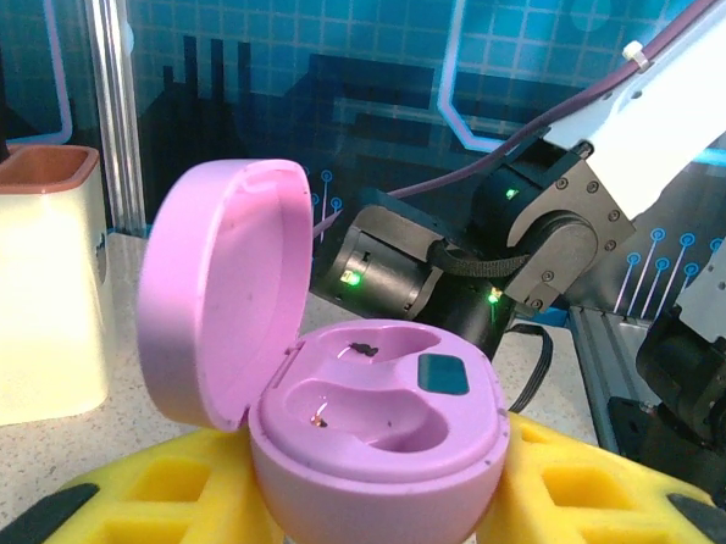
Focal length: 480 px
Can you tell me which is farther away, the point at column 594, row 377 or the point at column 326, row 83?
point at column 326, row 83

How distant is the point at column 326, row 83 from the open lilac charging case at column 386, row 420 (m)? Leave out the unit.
0.653

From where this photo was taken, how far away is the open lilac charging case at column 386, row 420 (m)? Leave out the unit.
0.073

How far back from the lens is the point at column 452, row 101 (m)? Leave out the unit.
0.622

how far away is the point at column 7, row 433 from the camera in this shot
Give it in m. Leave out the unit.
0.384

